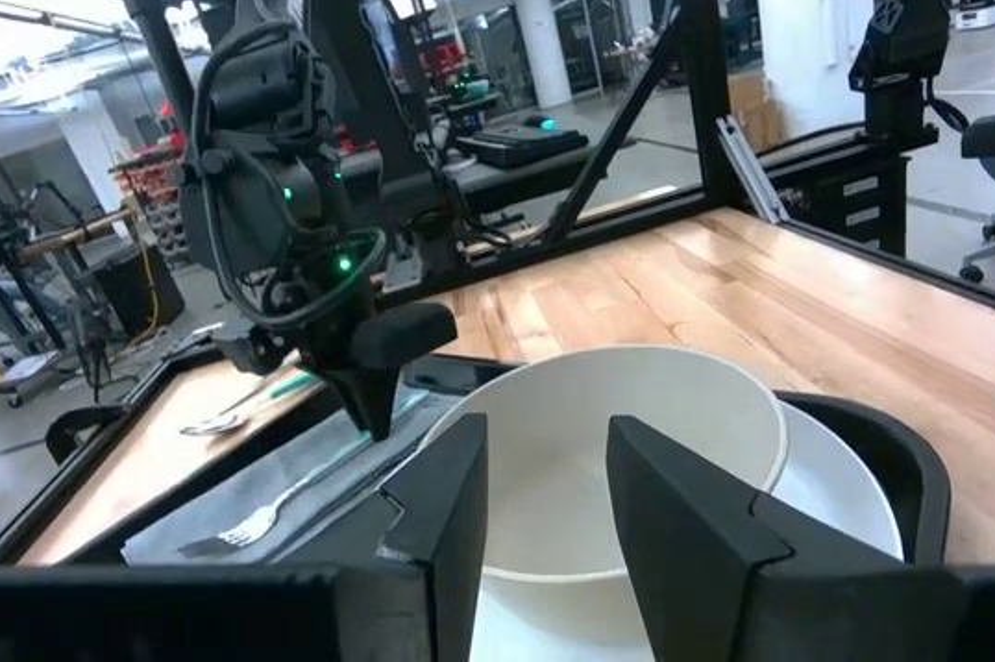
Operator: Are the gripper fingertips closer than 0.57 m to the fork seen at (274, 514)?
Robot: Yes.
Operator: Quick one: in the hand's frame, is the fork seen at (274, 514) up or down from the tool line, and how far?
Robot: Down by 0.192 m.
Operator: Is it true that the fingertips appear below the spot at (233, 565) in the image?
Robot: No.
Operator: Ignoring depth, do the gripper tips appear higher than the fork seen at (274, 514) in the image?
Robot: Yes.
